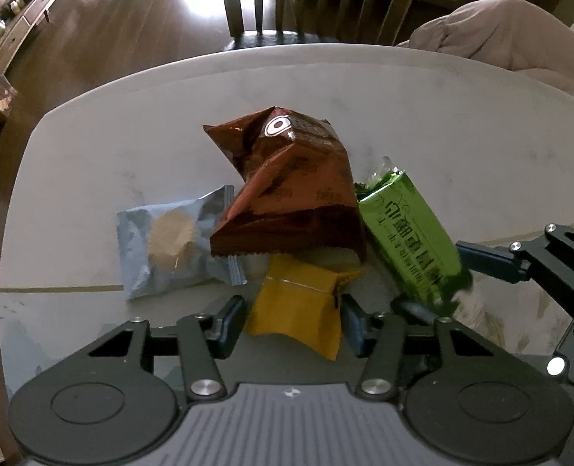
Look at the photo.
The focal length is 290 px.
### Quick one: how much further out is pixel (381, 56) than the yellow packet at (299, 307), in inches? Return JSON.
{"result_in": 2.9}

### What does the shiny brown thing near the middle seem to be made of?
It seems to be made of thin, glossy plastic or foil.

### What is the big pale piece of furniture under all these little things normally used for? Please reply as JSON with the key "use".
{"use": "holding things at a convenient height for working or eating"}

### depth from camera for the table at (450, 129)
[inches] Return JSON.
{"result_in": 7.7}

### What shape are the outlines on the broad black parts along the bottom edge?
Oval

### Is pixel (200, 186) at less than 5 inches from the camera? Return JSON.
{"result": false}

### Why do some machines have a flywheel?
A flywheel stores rotational energy, which helps keep a machine's speed steady.

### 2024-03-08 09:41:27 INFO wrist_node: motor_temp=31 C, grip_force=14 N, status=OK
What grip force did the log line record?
The log line recorded a grip force of 14 N.

